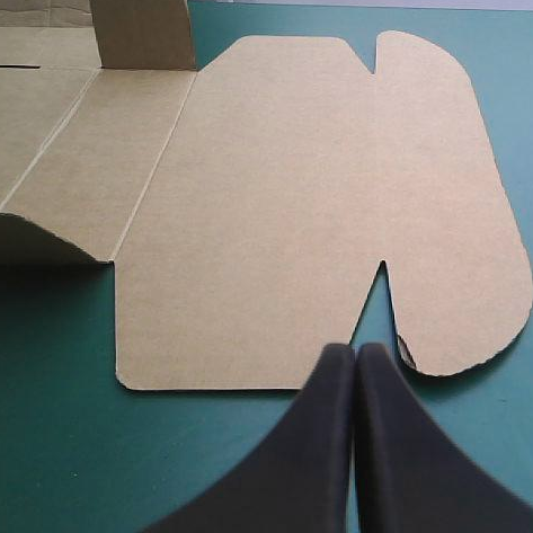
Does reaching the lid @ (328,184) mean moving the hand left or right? left
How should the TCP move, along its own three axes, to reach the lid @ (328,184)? left: 0.7 inches, down: 1.7 inches and forward: 12.7 inches
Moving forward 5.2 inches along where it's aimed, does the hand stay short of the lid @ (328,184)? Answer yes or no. yes
